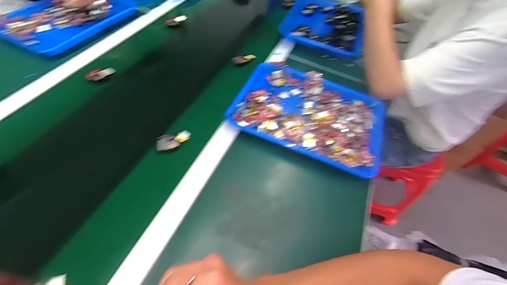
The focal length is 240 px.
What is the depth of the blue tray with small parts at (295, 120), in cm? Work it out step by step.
Opposite edges: (228, 107), (380, 168)
True size ≈ 38.7 cm
Size in pixels = √((380 - 228)² + (168 - 107)²) = 164 px
Depth = focal length × true size / size in pixels = 240 × 38.7 / 164 = 56.6 cm
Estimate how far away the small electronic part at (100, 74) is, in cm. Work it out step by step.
Opposite edges: (85, 79), (114, 69)
True size ≈ 7.3 cm
Size in pixels = √((114 - 85)² + (79 - 69)²) = 31 px
Depth = focal length × true size / size in pixels = 240 × 7.3 / 31 = 56.5 cm
